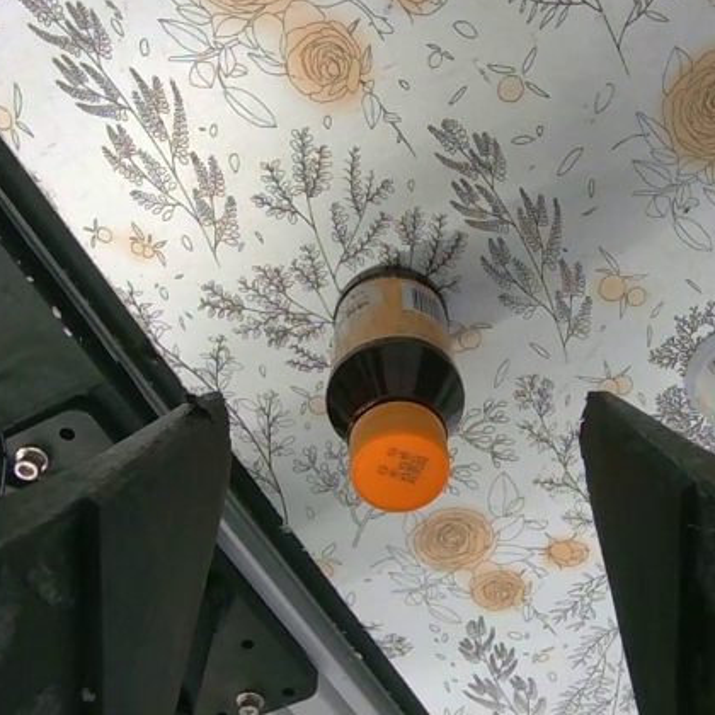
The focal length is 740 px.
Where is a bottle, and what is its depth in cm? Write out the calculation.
Position in the image: (394, 383)
Edge pixels: (325, 404), (458, 374)
Apparent size = √((458 - 325)² + (404 - 374)²) = 136 px
Actual size ≈ 4.3 cm
Distance = focal length × actual size / apparent size = 740 × 4.3 / 136 = 23.4 cm
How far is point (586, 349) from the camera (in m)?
0.306
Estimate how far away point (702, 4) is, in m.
0.248
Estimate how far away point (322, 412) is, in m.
0.314
